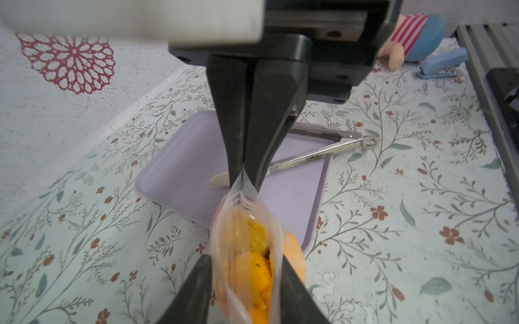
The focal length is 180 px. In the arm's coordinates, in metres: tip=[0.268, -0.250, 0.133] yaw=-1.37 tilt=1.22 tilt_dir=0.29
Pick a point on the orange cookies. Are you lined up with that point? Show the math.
Orange cookies: at (257, 274)
Spot straight below the gripper: (247, 262)
Offset right in the picture: about 0.006 m
Offset up in the picture: about -0.007 m
Picture right, in the arm's axes = (cos(yaw), sin(yaw)) = (cos(-1.37), sin(-1.37)) = (0.199, -0.980)
Picture up, in the arm's axes = (-sin(yaw), cos(yaw)) = (0.980, 0.199)
Move = offset right * picture right + offset up * picture up = 0.006 * (0.199, -0.980) + (-0.007) * (0.980, 0.199) = (-0.006, -0.007) m
New position = tip + move = (0.268, -0.250) + (-0.006, -0.007) = (0.262, -0.257) m
Length of the move = sqrt((-0.006)^2 + (-0.007)^2) = 0.009 m
Lined up (within 0.02 m)? 0.009 < 0.02, so yes
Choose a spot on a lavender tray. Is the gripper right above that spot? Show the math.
Lavender tray: at (182, 174)
Spot straight below the gripper: (247, 262)
Offset right in the picture: about -0.143 m
Offset up in the picture: about 0.170 m
Picture right, in the arm's axes = (cos(yaw), sin(yaw)) = (cos(-1.37), sin(-1.37)) = (0.199, -0.980)
Picture up, in the arm's axes = (-sin(yaw), cos(yaw)) = (0.980, 0.199)
Move = offset right * picture right + offset up * picture up = -0.143 * (0.199, -0.980) + 0.170 * (0.980, 0.199) = (0.138, 0.174) m
New position = tip + move = (0.268, -0.250) + (0.138, 0.174) = (0.406, -0.076) m
Length of the move = sqrt(0.138^2 + 0.174^2) = 0.222 m
Lined up (within 0.02 m)? 0.222 >= 0.02, so no
